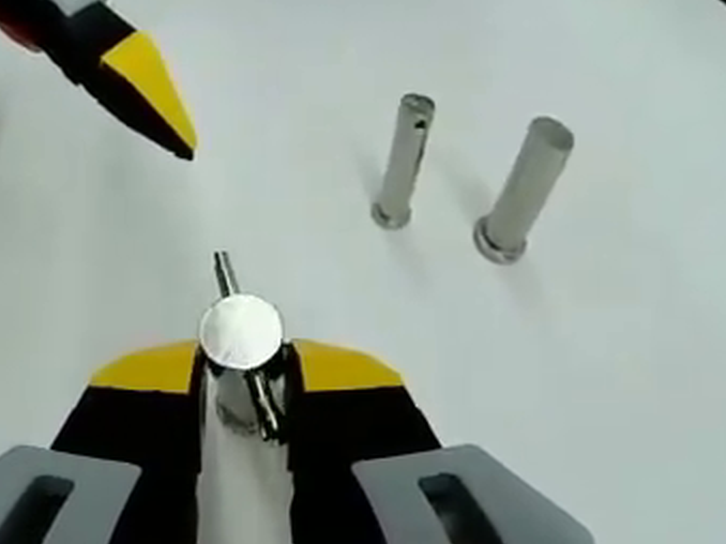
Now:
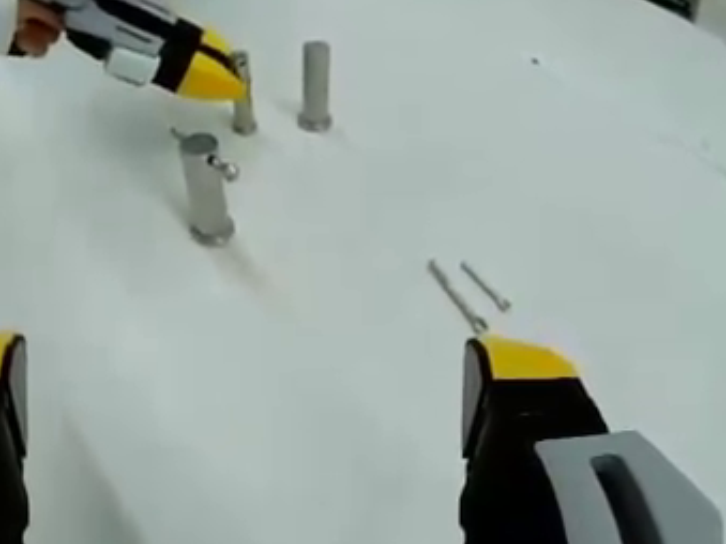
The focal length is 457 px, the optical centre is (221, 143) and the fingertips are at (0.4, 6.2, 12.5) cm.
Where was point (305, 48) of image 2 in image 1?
[530, 125]
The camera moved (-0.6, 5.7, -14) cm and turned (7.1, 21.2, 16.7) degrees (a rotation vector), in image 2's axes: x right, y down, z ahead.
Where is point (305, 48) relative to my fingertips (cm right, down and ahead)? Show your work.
In image 1: (530, 125)
Lens distortion: significant, but it mostly cancels in the depth
With the camera's turn undone = (530, 125) rotated by (-7.1, -21.2, -16.7) degrees = (319, 128)
Shift in y = 128 - 48 = 80 px
Pixels from centre = 128 - 143 = -15 px
Depth = (focal length * move down - pixels from centre * move ahead) / shift = (457 * 5.7 - (-15) * (-14)) / 80 = (2604.9 - 210) / 80 = 2394.9 / 80 = 29.9 cm
Right of the camera ≈ 5.6 cm
Down from the camera ≈ -6.4 cm
From the fingertips = (right, down, depth) - fingertips = (5.6, -6.4, 29.9) - (0.4, 6.2, 12.5) = (5.2, -12.6, 17.4) cm
If I closed now, would that point be between the fingertips? no
